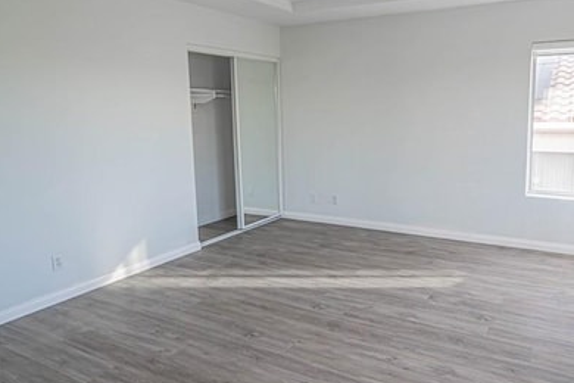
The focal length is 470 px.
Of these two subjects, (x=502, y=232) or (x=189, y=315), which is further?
(x=502, y=232)

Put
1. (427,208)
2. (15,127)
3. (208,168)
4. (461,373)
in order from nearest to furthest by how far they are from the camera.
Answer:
1. (461,373)
2. (15,127)
3. (427,208)
4. (208,168)

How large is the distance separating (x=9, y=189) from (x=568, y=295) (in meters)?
4.23

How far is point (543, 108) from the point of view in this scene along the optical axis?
174 inches

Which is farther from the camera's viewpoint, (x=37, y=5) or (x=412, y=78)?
(x=412, y=78)

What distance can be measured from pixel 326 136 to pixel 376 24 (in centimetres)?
148

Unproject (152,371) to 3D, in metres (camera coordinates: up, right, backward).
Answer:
(-1.04, -0.76, -2.94)

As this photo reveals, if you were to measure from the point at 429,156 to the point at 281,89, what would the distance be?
2133 mm

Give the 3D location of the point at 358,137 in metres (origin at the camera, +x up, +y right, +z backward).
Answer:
(0.65, 0.88, -5.60)

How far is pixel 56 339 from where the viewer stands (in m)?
3.41

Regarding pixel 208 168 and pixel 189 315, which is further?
pixel 208 168

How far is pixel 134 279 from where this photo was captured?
443 cm

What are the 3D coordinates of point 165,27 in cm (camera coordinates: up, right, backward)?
(153, -111, -450)

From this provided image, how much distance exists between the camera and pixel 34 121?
368 cm

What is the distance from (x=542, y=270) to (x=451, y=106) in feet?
6.20

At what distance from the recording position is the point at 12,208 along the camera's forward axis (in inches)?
143

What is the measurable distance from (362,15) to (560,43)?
207 cm

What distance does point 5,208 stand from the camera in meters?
3.59

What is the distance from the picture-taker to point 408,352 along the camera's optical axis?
9.53 feet

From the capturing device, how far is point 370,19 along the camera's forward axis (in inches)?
205

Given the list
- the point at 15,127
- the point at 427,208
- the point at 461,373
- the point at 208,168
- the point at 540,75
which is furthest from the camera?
the point at 208,168

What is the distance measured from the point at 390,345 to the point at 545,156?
2.81m

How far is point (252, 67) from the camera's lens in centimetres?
574
